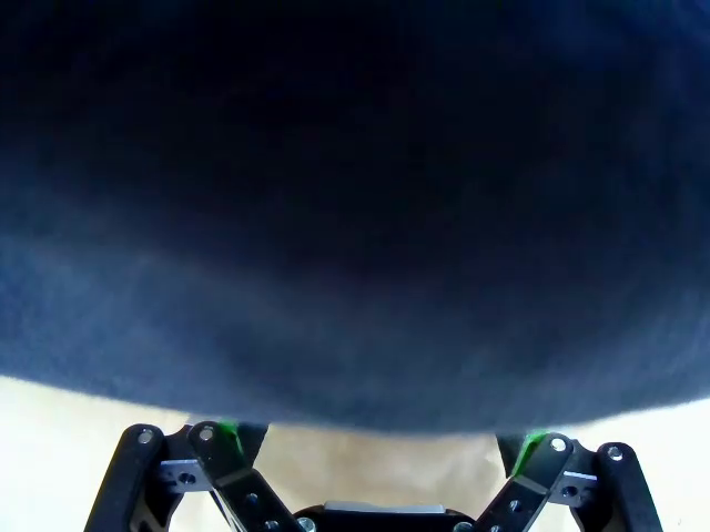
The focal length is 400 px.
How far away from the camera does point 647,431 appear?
0.714 feet

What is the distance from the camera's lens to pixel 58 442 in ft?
0.73

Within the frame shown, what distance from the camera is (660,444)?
213mm

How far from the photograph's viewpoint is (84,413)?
237mm

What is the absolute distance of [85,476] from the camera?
213mm

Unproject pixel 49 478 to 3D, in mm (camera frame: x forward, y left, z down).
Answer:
(209, 228, 154)

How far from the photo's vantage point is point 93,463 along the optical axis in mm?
218

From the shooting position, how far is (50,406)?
0.24 metres

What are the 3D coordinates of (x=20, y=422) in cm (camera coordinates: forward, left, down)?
(22.6, 26.9, 12.2)

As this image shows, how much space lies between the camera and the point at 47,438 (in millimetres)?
224

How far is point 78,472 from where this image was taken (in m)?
0.21
